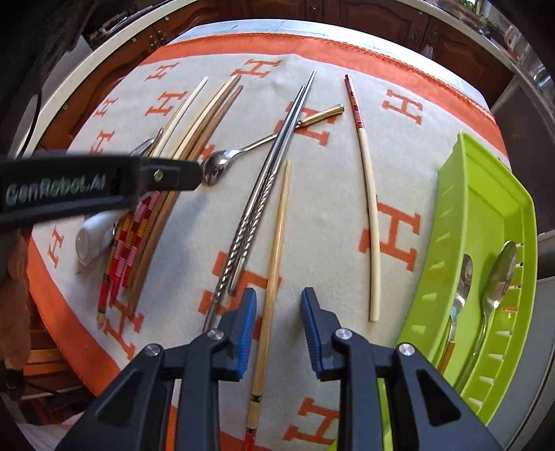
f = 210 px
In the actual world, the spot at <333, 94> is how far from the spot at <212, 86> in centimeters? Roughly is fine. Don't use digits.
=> Thirteen centimetres.
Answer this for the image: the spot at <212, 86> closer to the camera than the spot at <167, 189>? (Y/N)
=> N.
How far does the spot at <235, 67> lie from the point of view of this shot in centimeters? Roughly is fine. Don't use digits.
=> Nineteen centimetres.
